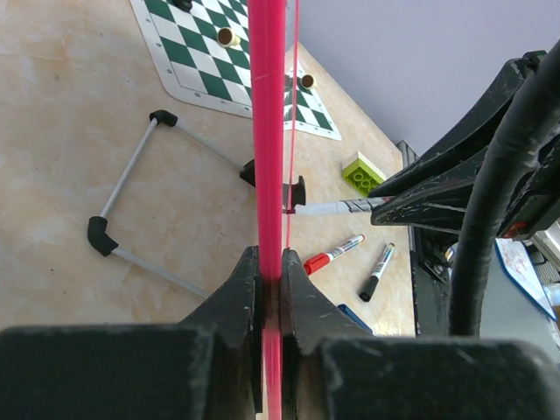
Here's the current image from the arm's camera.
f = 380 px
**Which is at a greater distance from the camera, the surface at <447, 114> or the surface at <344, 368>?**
The surface at <447, 114>.

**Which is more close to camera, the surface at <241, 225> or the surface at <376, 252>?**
The surface at <241, 225>.

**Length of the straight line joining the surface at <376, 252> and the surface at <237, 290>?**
41.3 cm.

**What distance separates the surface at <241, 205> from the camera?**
34.7 cm.

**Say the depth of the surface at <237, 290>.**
10.2 cm.

